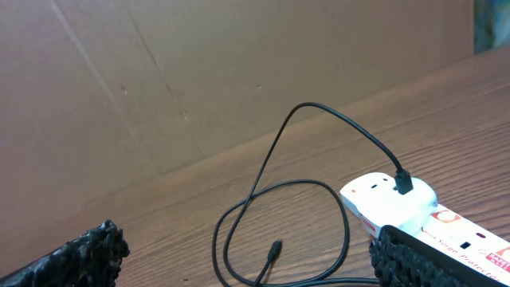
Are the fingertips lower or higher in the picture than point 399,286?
higher
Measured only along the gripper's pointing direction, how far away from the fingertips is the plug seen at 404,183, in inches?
5.2 inches
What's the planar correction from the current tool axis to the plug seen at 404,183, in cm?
right: 14.2 centimeters and down: 6.4 centimeters
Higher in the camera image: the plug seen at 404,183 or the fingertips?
the plug seen at 404,183
